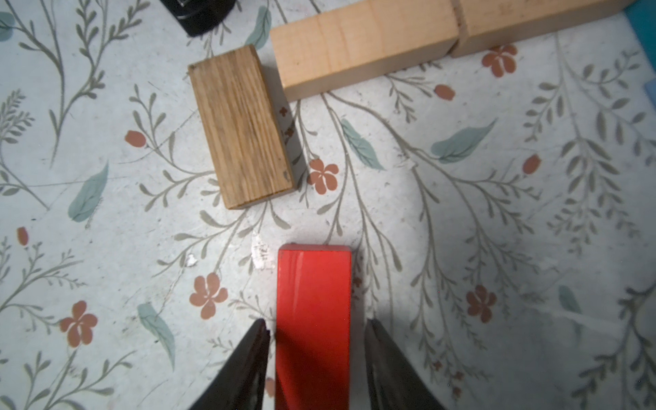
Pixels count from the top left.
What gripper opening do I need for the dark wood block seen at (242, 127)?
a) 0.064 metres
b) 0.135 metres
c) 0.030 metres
c) 0.030 metres
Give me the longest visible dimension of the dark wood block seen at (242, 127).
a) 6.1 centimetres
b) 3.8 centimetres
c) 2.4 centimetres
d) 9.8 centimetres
a) 6.1 centimetres
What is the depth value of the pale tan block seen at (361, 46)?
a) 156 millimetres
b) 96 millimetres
b) 96 millimetres
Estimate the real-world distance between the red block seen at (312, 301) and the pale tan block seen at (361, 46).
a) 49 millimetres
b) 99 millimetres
b) 99 millimetres
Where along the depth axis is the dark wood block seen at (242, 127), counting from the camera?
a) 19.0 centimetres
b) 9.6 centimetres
b) 9.6 centimetres
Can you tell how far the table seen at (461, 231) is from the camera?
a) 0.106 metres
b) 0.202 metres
a) 0.106 metres
